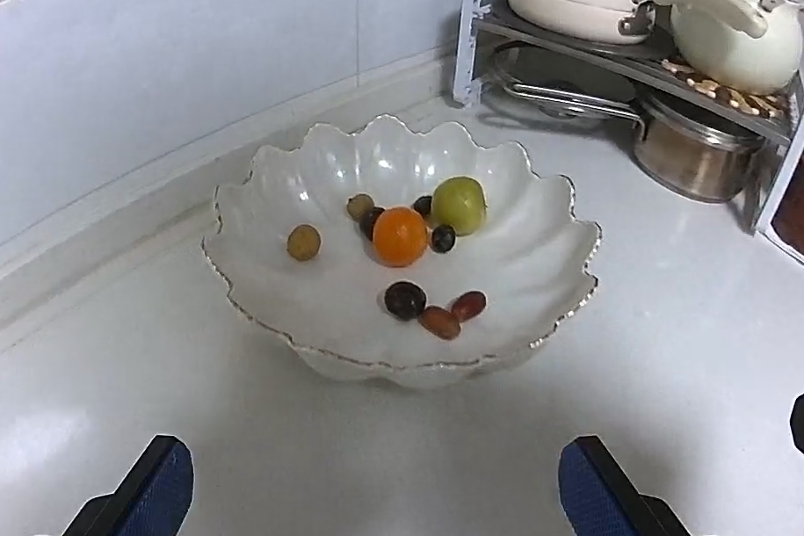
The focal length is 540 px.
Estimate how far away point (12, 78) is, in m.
0.30
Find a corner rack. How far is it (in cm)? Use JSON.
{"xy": [637, 53], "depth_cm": 48.6}
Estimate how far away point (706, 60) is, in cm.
44.6
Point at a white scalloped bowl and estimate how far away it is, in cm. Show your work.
Location: (523, 264)
Endpoints: (208, 231), (594, 272)
Size in the image = sqrt((594 - 208)^2 + (272 - 231)^2) = 388 px
True size ≈ 27.2 cm
Distance = focal length * true size / size in the image = 540 * 27.2 / 388 = 37.9 cm
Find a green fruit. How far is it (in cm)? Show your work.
Location: (459, 204)
Endpoints: (458, 177), (458, 235)
Size in the image = 235 - 177 = 58 px
True size ≈ 4.8 cm
Distance = focal length * true size / size in the image = 540 * 4.8 / 58 = 44.7 cm
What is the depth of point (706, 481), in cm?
29.9
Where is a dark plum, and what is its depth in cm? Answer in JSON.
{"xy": [404, 300], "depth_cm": 37.4}
